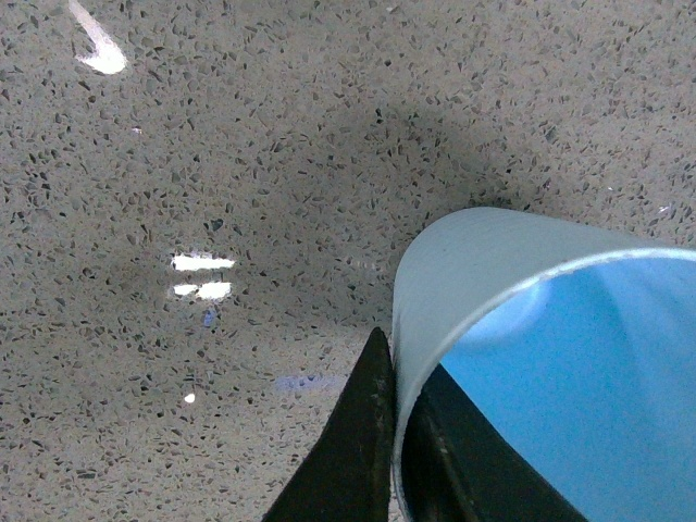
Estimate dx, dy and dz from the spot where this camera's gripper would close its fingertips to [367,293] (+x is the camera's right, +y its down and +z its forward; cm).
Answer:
(-0.3, -0.9, 5.2)

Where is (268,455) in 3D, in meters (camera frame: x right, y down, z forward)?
(-0.030, 0.070, 0.162)

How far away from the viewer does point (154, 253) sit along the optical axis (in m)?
0.139

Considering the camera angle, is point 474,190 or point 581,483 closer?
point 581,483

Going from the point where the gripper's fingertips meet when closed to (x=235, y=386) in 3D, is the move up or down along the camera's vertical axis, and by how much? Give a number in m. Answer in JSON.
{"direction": "down", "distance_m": 0.024}

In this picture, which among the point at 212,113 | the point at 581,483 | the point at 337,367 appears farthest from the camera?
the point at 337,367

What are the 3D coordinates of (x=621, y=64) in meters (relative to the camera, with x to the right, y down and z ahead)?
(0.096, -0.071, 0.150)

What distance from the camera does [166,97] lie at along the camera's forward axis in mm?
130

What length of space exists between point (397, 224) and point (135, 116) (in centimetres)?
8.9

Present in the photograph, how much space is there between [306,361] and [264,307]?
0.083ft

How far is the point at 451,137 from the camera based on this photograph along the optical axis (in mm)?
147

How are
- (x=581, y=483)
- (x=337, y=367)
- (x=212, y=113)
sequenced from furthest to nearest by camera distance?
(x=337, y=367)
(x=212, y=113)
(x=581, y=483)

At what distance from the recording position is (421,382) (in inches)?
2.86

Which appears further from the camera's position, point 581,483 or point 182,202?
point 182,202

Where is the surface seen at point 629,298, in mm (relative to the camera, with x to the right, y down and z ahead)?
(74, 8, 113)

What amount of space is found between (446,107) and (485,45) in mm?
24

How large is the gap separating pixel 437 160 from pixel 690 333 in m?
0.086

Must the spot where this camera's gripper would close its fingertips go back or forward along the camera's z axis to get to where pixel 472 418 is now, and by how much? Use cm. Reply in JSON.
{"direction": "back", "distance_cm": 3.2}

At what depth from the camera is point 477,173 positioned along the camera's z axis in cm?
15.0

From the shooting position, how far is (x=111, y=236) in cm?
13.5

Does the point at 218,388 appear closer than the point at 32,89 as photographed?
No

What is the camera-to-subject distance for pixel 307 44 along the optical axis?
0.436 ft

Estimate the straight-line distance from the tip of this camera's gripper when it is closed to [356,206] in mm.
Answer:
60

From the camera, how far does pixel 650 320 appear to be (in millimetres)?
106

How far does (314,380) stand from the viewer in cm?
15.8

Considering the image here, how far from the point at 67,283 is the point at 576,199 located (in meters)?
0.176
